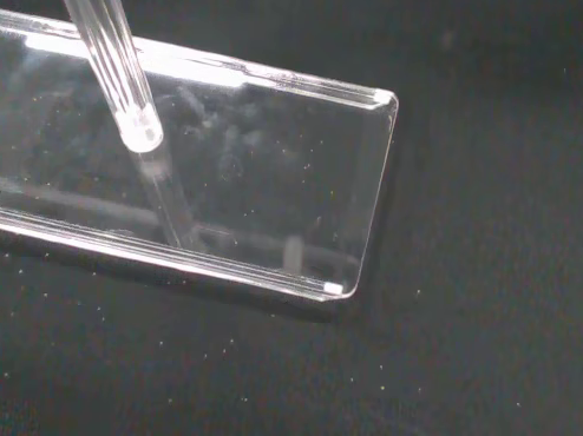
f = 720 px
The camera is 26.1 centimetres above the table.
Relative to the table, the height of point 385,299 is 0.0 centimetres.
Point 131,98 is 3.9 centimetres above the table.
